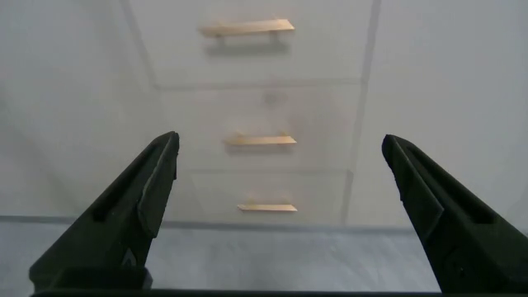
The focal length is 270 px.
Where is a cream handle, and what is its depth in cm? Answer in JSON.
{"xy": [272, 25], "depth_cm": 41.9}
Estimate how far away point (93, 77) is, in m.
0.521
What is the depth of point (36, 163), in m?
0.711
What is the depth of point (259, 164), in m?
0.629
